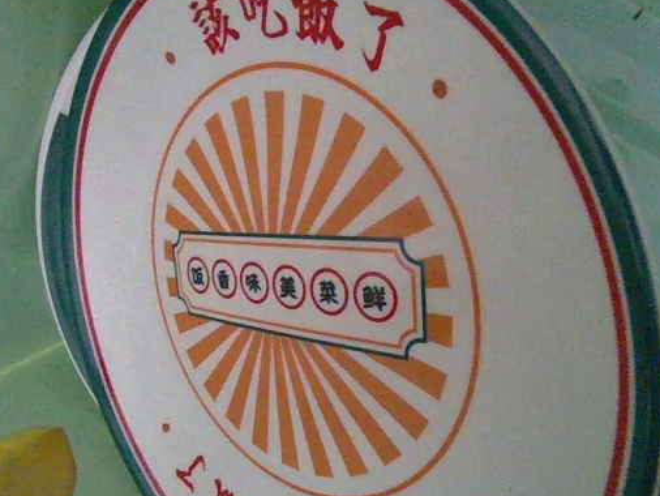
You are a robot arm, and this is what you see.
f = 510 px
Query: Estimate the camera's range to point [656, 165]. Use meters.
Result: Roughly 0.124 meters from the viewpoint.
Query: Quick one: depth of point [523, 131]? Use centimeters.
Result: About 7.6 centimeters from the camera.
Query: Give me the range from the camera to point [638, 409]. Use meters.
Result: Point [638, 409] sits about 0.075 meters away.
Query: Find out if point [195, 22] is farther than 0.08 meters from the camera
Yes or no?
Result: yes
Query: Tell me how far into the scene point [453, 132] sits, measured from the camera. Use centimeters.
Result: 8.3 centimeters, roughly.
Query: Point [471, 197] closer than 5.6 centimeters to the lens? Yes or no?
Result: no
